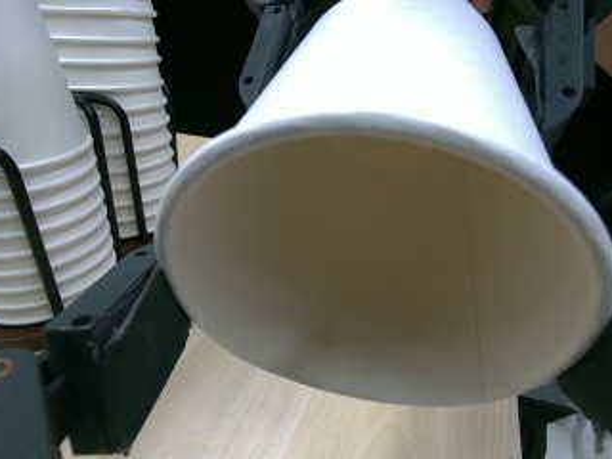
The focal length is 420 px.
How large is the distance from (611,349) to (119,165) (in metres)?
0.31

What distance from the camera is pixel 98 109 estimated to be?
285 millimetres

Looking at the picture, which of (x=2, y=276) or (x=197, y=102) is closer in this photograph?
(x=2, y=276)

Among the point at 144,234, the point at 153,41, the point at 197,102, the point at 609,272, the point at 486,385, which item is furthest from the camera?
the point at 197,102

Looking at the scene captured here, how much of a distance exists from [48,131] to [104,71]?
0.258 ft

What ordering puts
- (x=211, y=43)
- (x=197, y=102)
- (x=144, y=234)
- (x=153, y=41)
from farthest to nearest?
(x=197, y=102), (x=211, y=43), (x=144, y=234), (x=153, y=41)

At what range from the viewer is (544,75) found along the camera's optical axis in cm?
10.4

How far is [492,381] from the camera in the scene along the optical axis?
88mm

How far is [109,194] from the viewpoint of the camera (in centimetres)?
28.7

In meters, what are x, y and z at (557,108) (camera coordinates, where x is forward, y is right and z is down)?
(0.100, 0.062, -0.030)

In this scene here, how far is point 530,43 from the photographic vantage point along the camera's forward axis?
113mm

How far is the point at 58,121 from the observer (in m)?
0.23

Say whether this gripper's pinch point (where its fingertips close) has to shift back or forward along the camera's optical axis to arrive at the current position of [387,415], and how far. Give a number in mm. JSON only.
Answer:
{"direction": "forward", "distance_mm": 105}

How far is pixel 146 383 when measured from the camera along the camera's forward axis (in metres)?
0.08

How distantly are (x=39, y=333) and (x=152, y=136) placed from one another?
15.8 cm

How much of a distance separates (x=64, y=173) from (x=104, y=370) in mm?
204

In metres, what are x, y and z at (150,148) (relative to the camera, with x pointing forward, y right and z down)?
(0.323, -0.120, -0.063)

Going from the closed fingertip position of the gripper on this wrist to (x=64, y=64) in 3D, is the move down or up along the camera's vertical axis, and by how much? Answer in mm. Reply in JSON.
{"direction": "up", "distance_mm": 114}

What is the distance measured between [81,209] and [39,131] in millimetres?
50

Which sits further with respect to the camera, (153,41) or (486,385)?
(153,41)

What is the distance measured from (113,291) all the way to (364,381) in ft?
0.20

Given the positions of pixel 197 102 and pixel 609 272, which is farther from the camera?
pixel 197 102

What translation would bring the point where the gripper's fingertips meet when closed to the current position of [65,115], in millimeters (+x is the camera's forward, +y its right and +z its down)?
(122, -147, -72)

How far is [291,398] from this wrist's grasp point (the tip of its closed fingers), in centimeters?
14.4

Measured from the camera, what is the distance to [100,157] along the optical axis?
0.28 metres

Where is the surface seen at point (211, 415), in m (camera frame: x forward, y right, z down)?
(0.217, -0.049, 0.097)

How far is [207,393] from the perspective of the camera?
23.0 centimetres
